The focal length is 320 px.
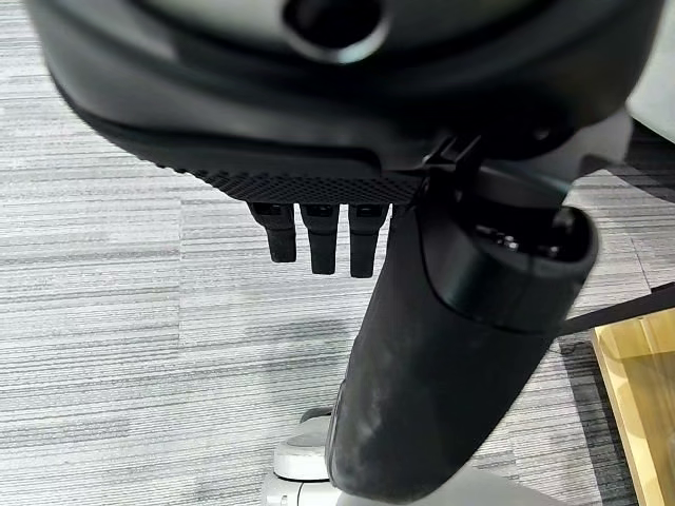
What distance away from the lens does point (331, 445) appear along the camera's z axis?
123mm

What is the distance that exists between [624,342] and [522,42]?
2.150 feet

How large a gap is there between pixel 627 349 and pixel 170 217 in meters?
0.807

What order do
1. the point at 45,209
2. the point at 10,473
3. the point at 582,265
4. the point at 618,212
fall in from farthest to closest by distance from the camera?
1. the point at 618,212
2. the point at 45,209
3. the point at 10,473
4. the point at 582,265

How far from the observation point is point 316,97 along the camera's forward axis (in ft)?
0.163

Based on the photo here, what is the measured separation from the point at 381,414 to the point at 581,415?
640 millimetres

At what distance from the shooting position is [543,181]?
6.2 centimetres

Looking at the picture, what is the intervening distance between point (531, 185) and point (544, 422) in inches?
24.77

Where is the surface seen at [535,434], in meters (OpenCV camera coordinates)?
(0.306, 0.286, 0.537)

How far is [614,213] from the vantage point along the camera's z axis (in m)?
0.672

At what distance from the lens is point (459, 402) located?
77 mm

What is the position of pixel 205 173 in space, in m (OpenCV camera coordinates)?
(-0.035, -0.021, 0.075)

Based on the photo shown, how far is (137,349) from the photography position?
1.689 ft

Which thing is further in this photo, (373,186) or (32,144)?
(32,144)

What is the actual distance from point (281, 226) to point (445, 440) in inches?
4.12

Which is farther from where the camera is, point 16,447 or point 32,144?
point 32,144

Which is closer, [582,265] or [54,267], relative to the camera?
[582,265]

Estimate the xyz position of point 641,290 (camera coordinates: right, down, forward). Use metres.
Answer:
(0.567, 0.051, 0.628)

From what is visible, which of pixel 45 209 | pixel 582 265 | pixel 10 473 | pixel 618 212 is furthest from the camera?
pixel 618 212

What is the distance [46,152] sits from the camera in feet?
1.921

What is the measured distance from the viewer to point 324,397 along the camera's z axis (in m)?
0.521

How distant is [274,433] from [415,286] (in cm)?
52.1

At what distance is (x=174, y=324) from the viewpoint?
1.736 feet
